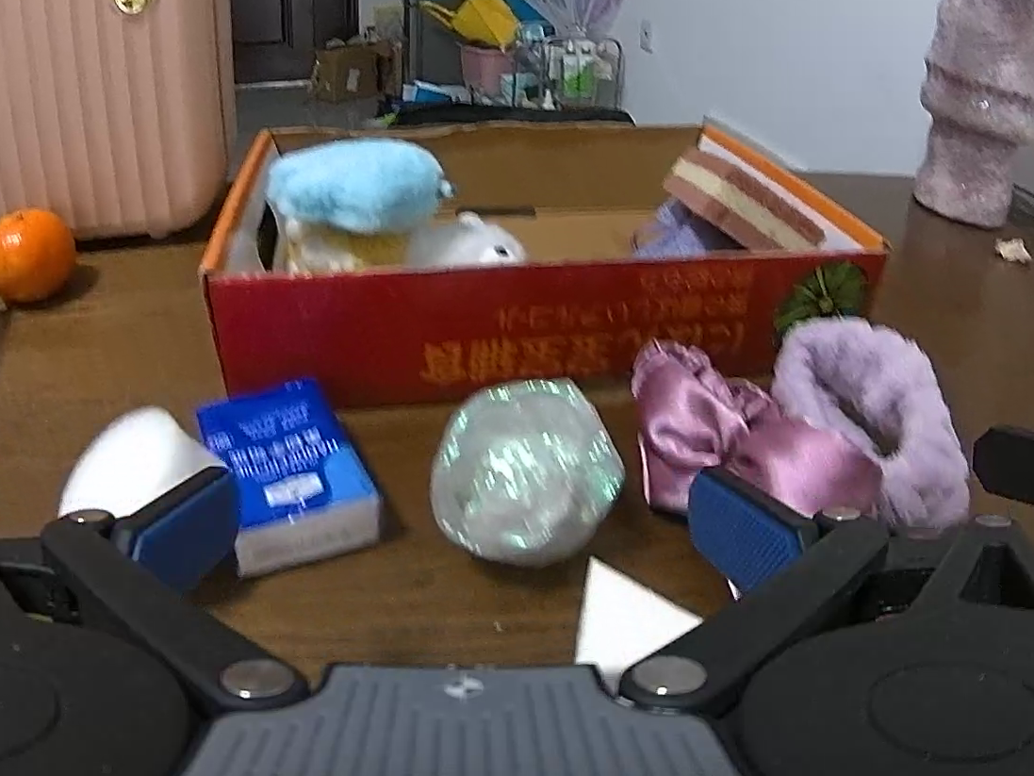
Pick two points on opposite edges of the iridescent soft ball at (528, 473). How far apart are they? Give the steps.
True size ≈ 6.0 cm
Opposite edges: (430, 477), (624, 471)
Size in the image = √((624 - 430)² + (477 - 471)²) = 194 px
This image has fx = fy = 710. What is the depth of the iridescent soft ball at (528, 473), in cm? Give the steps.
Depth = focal length × true size / size in the image = 710 × 6.0 / 194 = 22.0 cm
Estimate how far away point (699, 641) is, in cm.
6.6
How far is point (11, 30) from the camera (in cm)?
36.3
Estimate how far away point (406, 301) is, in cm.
28.3
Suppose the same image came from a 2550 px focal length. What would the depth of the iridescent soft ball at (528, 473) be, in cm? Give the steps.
Depth = focal length × true size / size in the image = 2550 × 6.0 / 194 = 78.9 cm
